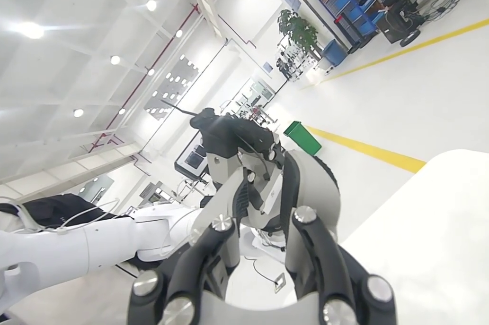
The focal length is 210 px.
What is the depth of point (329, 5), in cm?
491.2
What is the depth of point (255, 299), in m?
1.91
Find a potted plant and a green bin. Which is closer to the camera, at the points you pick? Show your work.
Potted plant: at (296, 27), depth ≈ 574.3 cm
Green bin: at (296, 131), depth ≈ 272.3 cm
Depths: 272.3 < 574.3
Closer: green bin
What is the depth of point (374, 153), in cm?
193.4
